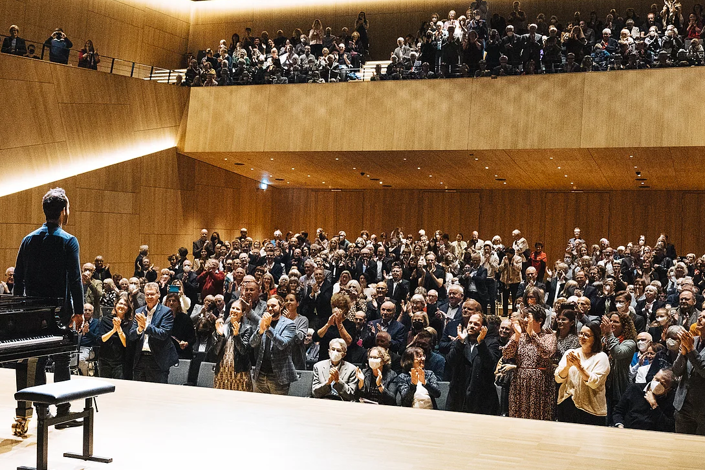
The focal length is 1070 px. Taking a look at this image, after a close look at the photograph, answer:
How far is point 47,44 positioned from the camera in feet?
48.4

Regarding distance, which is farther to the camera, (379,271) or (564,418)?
(379,271)

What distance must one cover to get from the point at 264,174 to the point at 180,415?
1384cm

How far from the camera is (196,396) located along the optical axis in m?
6.81

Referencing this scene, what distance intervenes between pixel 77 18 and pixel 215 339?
38.4 feet

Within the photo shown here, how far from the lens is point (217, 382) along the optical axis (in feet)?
24.7

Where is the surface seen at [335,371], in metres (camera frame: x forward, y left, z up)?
(7.05, 0.12, -0.89)

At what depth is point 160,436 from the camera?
5420 mm

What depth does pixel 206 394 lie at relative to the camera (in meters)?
6.92

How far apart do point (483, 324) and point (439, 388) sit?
1263mm

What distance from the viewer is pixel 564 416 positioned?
6607 mm

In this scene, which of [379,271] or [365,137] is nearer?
[379,271]

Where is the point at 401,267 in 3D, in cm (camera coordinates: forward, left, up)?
(1231, -53, -36)

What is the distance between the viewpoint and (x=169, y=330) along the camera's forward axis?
302 inches

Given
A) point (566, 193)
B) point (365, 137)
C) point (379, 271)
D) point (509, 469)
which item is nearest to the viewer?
point (509, 469)

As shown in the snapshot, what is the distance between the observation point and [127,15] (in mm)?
19150

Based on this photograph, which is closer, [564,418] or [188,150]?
[564,418]

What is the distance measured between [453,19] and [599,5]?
12.5ft

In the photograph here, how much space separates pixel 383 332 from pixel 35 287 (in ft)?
9.80

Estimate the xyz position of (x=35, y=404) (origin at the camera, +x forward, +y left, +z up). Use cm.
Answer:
(432, 132, -71)

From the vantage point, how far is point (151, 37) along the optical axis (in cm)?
1989

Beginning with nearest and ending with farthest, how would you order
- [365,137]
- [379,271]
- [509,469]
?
[509,469] < [379,271] < [365,137]

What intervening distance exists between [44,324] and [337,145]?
11.8 meters
